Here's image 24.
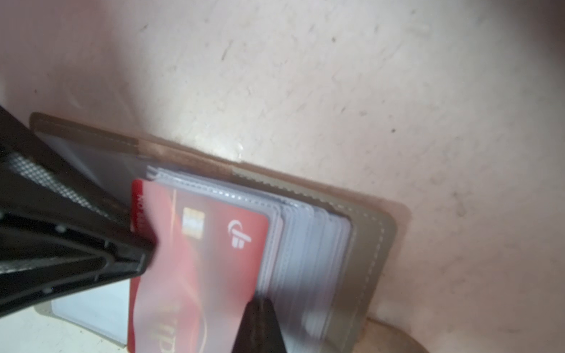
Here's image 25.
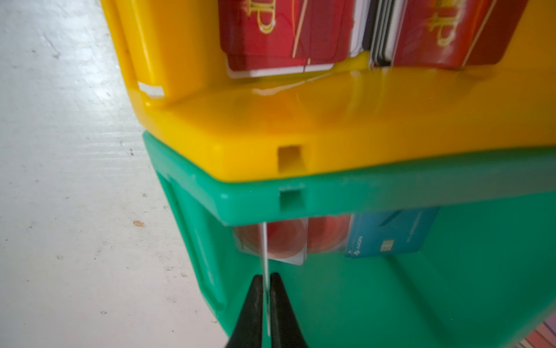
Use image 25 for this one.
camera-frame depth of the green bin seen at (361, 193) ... 5 centimetres.
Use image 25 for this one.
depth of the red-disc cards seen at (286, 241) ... 14 centimetres.
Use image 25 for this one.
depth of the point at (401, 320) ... 12 centimetres.
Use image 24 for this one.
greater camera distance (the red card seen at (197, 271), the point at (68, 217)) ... The red card seen at (197, 271).
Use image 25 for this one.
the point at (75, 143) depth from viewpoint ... 12 centimetres.
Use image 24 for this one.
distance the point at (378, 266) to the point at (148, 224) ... 9 centimetres.
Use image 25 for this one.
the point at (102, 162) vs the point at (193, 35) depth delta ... 5 centimetres.
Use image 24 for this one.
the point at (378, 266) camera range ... 8 centimetres.
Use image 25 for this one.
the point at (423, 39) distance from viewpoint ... 8 centimetres.
